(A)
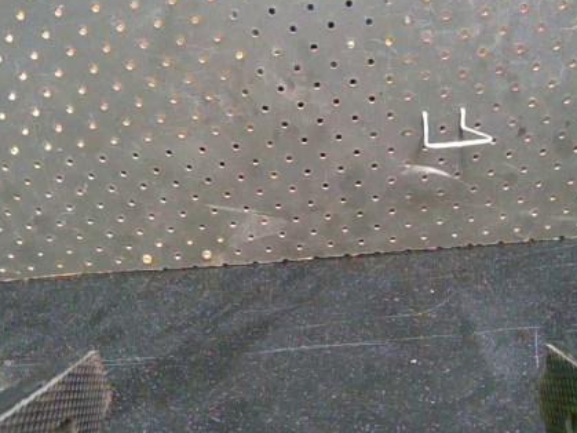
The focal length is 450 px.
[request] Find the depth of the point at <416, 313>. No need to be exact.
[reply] 31 cm
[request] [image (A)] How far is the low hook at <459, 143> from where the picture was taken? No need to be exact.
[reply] 33 cm
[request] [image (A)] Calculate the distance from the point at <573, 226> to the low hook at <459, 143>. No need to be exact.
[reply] 13 cm
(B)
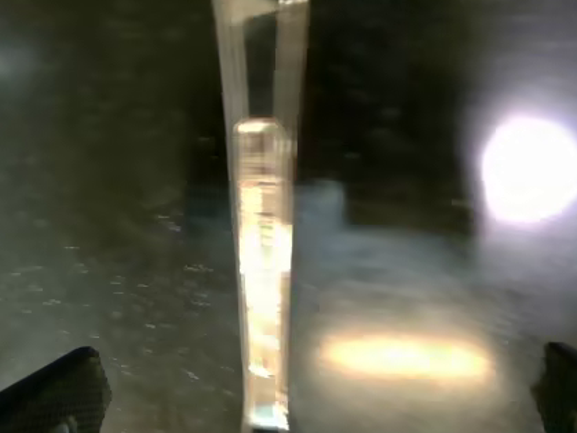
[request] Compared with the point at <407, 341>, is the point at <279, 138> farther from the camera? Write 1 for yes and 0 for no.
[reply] 0
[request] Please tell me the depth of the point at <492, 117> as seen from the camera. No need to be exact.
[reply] 10 cm
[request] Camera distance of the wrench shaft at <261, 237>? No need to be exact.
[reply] 12 cm
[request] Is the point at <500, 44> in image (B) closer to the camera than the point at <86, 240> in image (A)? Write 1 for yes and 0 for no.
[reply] 1
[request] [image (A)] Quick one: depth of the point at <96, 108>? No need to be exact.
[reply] 33 cm
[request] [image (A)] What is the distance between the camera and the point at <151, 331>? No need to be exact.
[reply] 33 cm
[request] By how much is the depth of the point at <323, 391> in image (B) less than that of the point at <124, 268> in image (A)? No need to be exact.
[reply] 25 cm
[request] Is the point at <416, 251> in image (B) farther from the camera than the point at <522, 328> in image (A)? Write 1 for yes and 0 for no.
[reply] 0
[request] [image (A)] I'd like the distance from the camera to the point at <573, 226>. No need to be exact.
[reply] 36 cm
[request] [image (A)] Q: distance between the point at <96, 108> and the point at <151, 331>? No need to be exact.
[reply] 17 cm
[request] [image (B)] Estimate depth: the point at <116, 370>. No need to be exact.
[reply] 15 cm
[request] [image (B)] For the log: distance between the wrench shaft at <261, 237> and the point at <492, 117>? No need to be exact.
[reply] 6 cm
